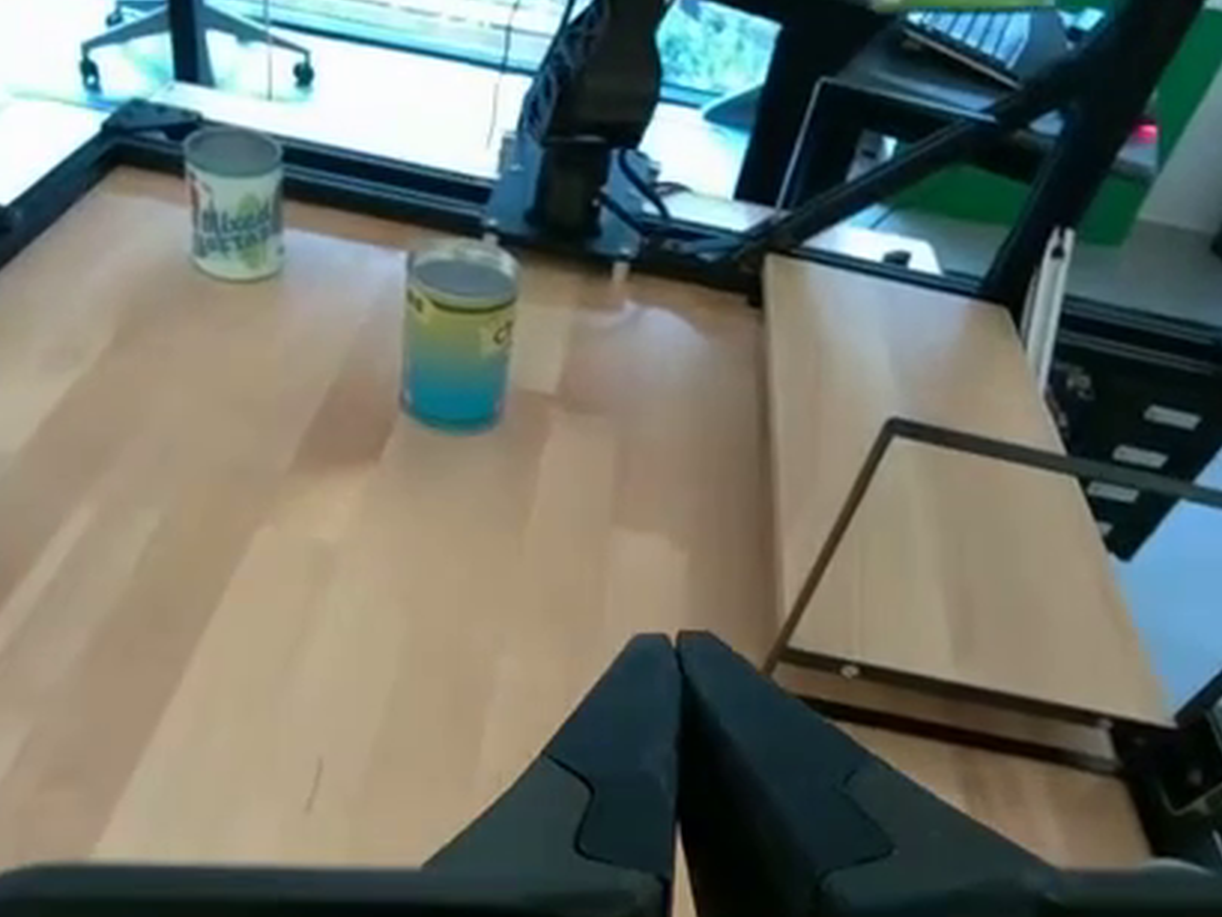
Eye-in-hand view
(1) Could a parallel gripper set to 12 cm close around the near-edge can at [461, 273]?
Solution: Yes
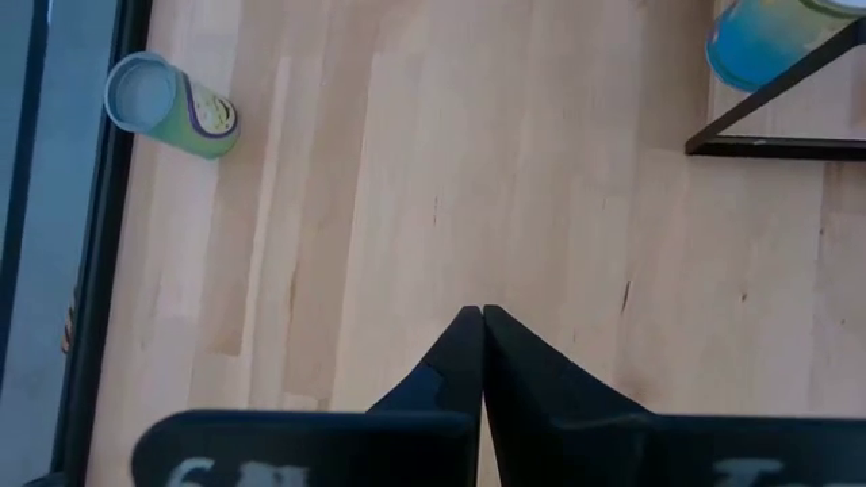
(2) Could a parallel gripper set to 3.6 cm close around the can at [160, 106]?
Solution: No
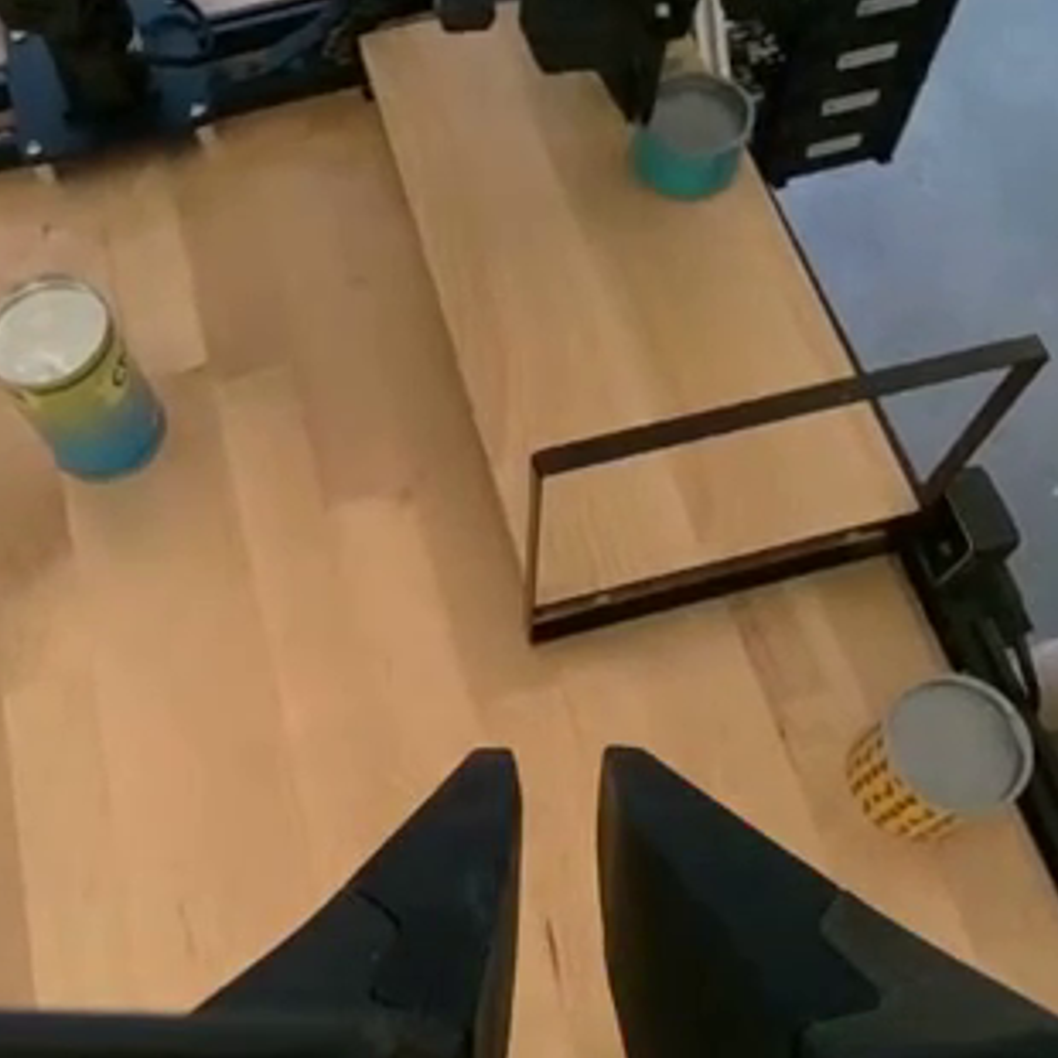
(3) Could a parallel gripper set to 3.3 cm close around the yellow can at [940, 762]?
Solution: No
